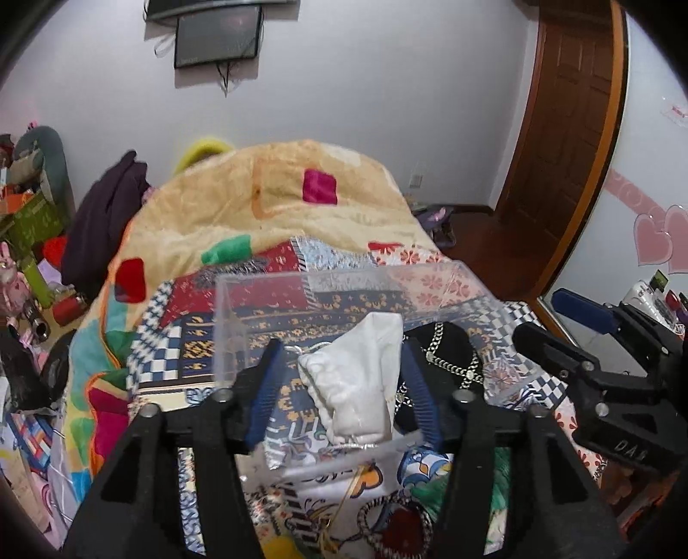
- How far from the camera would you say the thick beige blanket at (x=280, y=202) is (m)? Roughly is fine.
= 0.54
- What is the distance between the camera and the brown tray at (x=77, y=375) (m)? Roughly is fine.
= Not in view.
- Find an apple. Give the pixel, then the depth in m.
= Not in view.
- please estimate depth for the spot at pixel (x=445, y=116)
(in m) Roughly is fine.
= 1.38
